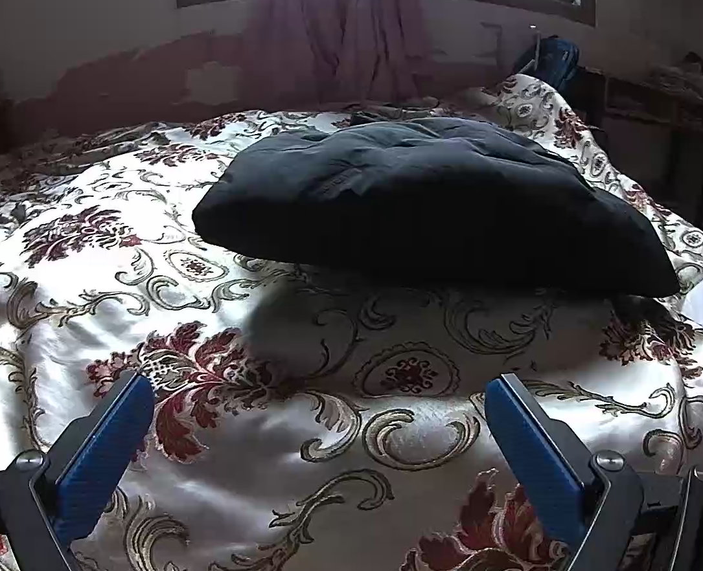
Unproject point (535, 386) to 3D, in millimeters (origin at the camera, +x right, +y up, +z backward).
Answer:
(145, -81, -282)

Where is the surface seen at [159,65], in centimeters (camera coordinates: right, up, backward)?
(-71.9, 83.0, -120.8)

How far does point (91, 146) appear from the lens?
39.72 inches

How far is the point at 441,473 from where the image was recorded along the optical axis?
215 mm

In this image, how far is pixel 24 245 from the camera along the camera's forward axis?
0.377 metres

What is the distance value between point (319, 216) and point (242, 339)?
5.05 inches

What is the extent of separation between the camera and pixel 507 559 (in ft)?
0.586

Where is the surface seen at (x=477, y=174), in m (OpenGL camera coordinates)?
(0.111, 0.094, -0.323)

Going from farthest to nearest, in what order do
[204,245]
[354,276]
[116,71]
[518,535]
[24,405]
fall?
1. [116,71]
2. [204,245]
3. [354,276]
4. [24,405]
5. [518,535]

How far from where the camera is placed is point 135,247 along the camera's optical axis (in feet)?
1.371

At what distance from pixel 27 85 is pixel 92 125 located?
41.4 cm

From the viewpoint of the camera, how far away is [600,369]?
0.297m

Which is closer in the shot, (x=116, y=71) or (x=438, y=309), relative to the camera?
(x=438, y=309)

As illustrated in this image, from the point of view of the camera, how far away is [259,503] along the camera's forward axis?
209 millimetres

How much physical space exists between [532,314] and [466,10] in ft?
4.803

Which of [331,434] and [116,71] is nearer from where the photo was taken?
[331,434]

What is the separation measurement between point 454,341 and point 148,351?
26.4 centimetres

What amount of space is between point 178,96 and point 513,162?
137.1 cm

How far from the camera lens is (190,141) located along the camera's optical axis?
3.289 ft

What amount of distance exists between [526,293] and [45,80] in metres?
1.831

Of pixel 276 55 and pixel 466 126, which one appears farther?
pixel 276 55

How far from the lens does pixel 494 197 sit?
1.047ft

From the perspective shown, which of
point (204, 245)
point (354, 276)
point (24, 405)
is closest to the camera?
point (24, 405)
